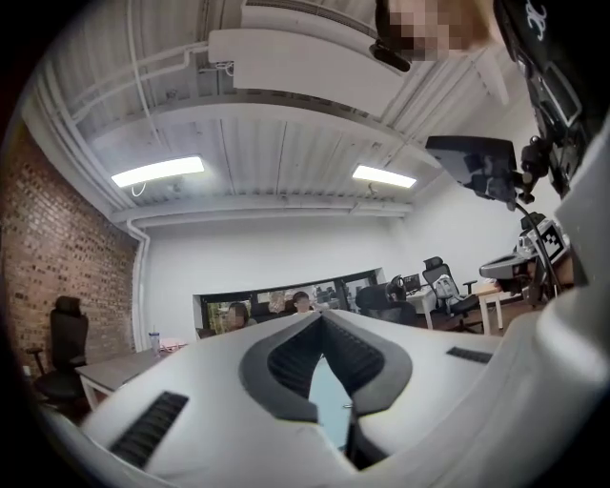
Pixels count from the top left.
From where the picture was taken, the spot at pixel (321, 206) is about 2.1 m away.
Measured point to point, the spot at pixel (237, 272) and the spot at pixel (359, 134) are 2.4 m apart.
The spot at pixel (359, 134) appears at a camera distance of 1.3 m.
